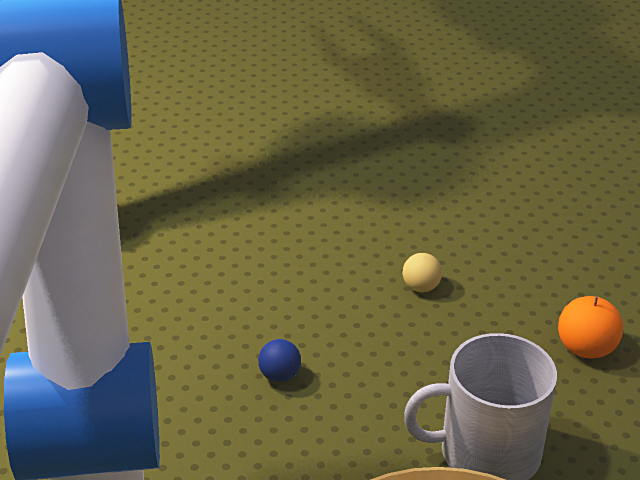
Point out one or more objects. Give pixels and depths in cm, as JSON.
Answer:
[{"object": "ball", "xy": [422, 272], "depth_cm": 113.6}]

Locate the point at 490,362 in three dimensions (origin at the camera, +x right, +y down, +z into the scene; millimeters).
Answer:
(147, 106, 989)

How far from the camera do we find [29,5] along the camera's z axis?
699mm

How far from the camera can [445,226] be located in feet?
4.097

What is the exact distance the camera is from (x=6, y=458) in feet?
3.235

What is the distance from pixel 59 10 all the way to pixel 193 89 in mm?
782

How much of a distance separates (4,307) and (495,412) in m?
0.452

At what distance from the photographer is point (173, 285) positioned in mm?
1168

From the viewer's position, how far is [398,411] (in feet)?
3.387

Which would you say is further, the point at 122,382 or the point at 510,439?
the point at 510,439

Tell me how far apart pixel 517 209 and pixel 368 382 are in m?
0.322

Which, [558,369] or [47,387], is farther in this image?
[558,369]

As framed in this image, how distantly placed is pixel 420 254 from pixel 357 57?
0.475 metres

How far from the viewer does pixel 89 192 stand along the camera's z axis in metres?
0.717

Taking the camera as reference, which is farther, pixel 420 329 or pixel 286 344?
pixel 420 329

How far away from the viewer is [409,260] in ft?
3.765

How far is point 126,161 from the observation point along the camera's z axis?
4.407 ft

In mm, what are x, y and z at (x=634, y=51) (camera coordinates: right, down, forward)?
(429, -257, 1560)
